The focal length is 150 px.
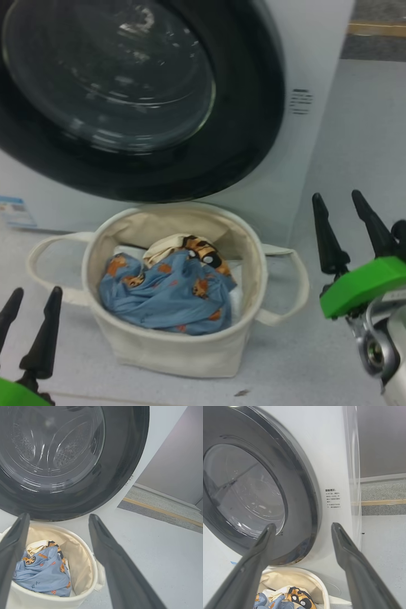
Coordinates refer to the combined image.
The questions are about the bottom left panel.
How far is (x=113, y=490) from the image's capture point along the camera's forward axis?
1.471ft

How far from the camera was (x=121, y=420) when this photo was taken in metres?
0.36

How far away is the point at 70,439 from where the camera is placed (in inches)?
15.42

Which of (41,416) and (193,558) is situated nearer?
(41,416)

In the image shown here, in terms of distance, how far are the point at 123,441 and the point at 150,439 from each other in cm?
8.6

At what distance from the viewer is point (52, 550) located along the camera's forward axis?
1.385ft

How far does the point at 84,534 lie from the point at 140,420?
1.379ft

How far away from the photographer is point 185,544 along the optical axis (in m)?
1.44

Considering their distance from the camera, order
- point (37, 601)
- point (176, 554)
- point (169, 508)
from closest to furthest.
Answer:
1. point (37, 601)
2. point (176, 554)
3. point (169, 508)

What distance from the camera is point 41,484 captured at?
17.72 inches

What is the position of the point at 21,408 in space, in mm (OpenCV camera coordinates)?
(-192, -247, 320)

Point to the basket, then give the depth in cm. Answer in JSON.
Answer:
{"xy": [83, 560], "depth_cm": 51.1}

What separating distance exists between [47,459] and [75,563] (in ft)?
1.21

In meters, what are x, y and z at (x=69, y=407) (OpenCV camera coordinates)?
(-0.074, -0.243, 0.341)

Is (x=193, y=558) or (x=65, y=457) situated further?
(x=193, y=558)

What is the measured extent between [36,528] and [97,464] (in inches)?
11.73

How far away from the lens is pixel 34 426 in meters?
0.36

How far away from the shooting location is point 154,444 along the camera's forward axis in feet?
1.43
